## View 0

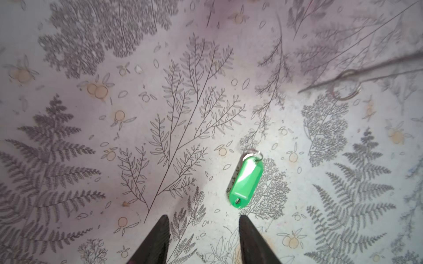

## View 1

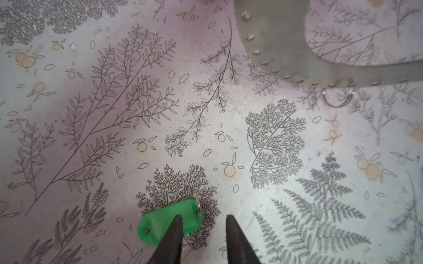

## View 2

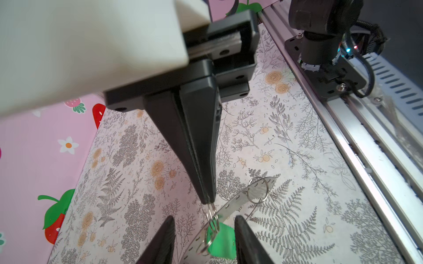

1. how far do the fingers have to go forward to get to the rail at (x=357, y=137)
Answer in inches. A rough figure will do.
6 inches
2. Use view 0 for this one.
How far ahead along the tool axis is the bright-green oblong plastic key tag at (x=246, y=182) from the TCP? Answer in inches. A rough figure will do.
2 inches
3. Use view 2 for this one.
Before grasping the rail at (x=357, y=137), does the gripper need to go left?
No
